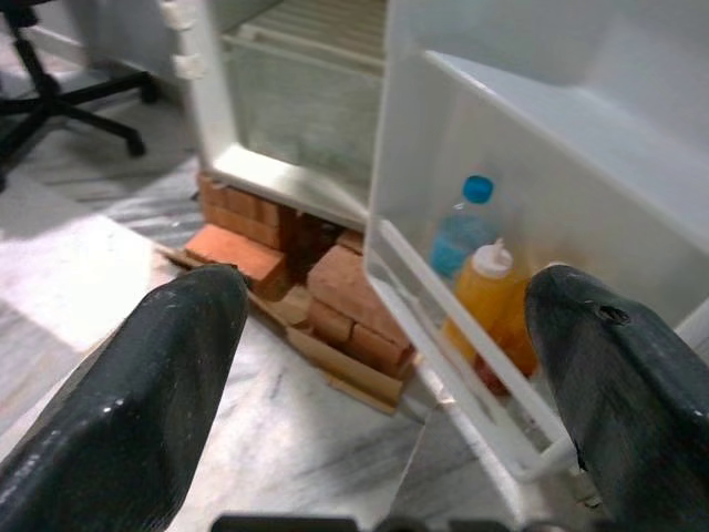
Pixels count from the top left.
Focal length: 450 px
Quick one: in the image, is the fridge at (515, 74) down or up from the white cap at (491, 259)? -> up
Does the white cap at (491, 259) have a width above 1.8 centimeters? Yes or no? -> yes
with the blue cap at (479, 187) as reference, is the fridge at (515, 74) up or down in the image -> up
